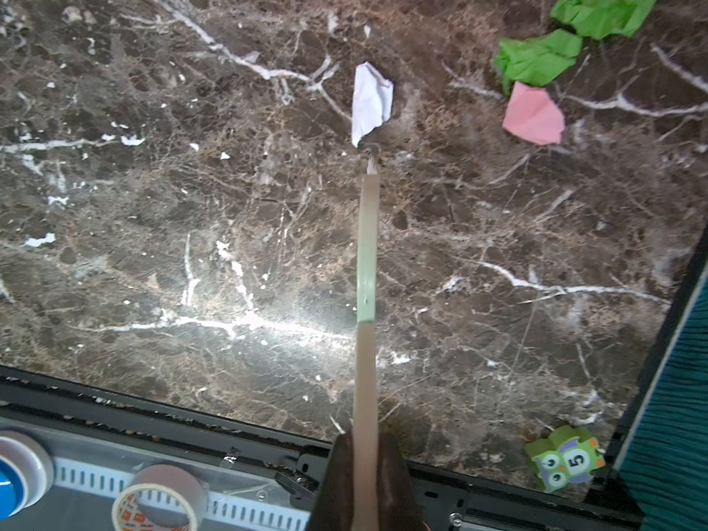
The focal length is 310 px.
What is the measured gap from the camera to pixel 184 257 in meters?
0.310

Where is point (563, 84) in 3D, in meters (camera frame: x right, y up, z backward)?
(0.187, 0.150, -0.273)

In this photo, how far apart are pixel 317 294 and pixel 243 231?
9.3 centimetres

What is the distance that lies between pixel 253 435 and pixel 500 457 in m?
0.279

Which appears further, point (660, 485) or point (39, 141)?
point (660, 485)

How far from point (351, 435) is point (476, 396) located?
282 mm

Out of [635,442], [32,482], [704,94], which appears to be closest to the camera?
[704,94]

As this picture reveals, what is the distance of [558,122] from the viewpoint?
0.259 m

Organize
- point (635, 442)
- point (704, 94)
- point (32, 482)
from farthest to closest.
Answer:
1. point (635, 442)
2. point (32, 482)
3. point (704, 94)

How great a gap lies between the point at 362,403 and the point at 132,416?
1.220 feet

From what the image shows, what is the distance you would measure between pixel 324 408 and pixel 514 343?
21.3 cm

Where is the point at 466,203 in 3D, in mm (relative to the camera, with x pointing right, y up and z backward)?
(108, 54, -293)

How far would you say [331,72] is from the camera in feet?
0.913

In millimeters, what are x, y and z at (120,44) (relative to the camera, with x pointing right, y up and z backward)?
(-204, 180, -280)

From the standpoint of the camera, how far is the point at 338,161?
0.953 ft

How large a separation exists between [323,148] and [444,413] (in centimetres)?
28.7

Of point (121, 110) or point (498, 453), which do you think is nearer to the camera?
point (121, 110)

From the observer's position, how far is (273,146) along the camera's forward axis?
29.0cm

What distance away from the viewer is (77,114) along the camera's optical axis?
0.954 ft

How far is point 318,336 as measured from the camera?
31.9 centimetres

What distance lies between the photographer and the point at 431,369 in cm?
32.1

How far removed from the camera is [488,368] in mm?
319

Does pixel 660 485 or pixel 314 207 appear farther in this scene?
pixel 660 485
